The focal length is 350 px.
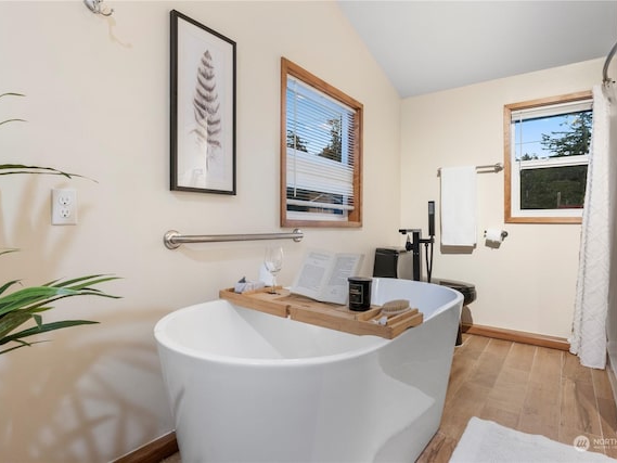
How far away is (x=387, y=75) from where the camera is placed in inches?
126

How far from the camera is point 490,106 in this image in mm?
3023

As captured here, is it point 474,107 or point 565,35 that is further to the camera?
point 474,107

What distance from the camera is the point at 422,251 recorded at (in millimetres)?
3302

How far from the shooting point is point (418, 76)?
3.12 metres

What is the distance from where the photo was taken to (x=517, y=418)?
177cm

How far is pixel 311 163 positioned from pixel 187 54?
109 centimetres

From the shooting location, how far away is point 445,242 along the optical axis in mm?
3141

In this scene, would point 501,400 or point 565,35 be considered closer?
point 501,400

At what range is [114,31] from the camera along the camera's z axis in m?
1.29

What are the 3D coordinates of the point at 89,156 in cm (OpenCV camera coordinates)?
(-78, -27, 123)

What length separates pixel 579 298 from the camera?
95.7 inches

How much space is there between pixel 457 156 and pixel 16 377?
130 inches

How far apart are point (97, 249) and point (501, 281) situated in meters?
2.99

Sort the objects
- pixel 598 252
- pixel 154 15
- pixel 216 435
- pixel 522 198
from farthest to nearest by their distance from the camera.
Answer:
1. pixel 522 198
2. pixel 598 252
3. pixel 154 15
4. pixel 216 435

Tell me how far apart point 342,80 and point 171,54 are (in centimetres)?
148

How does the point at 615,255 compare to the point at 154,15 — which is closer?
the point at 154,15

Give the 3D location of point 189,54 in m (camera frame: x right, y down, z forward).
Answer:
(-0.52, -0.78, 1.52)

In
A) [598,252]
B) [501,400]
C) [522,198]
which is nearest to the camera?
[501,400]

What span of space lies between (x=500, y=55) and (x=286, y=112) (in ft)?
6.04

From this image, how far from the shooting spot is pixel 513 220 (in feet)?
9.54

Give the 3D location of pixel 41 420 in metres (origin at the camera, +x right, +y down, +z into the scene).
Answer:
(-0.87, 0.61, 1.13)

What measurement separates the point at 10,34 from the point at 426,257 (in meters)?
2.86
